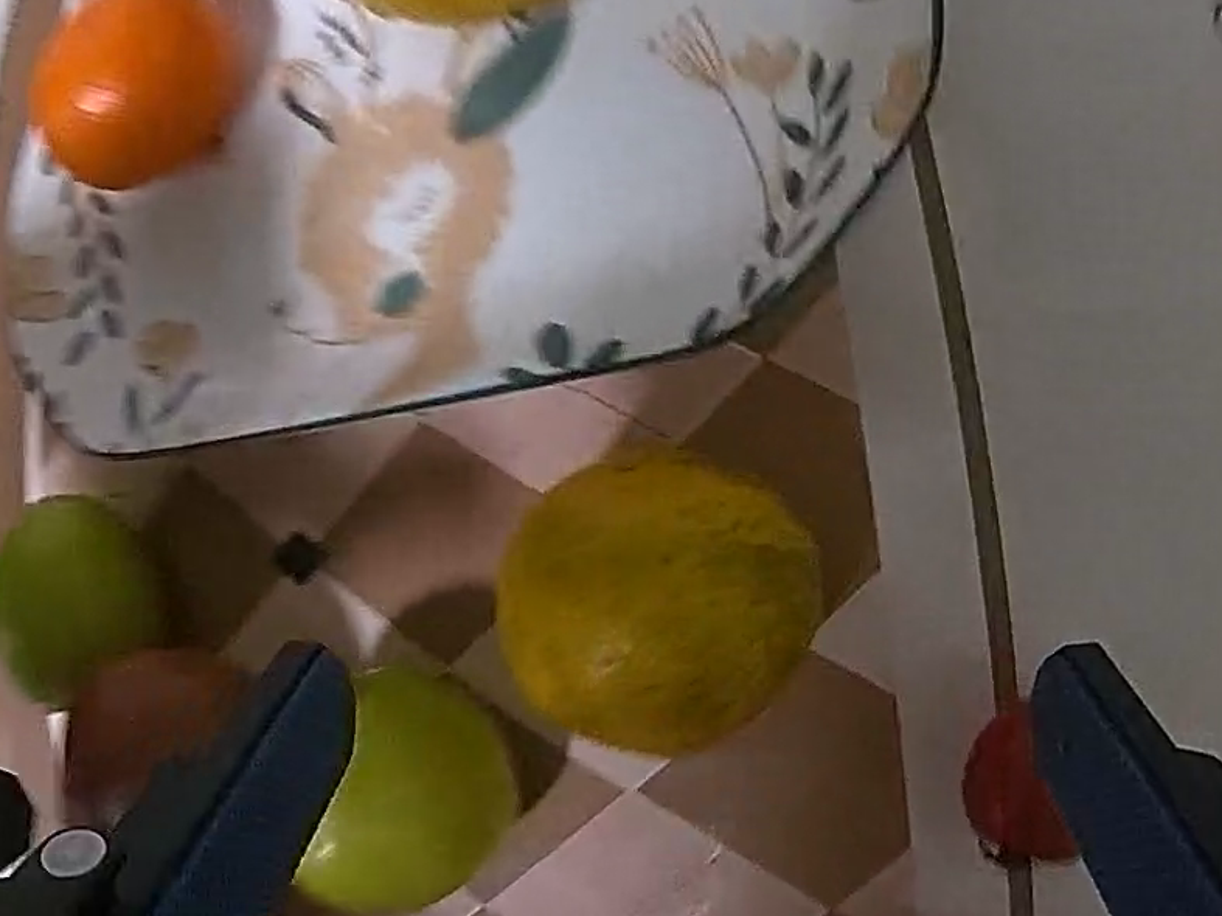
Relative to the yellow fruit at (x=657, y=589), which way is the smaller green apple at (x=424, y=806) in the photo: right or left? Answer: left
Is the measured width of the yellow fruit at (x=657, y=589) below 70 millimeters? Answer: yes
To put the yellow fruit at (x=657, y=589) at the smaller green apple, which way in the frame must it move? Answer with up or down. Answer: down
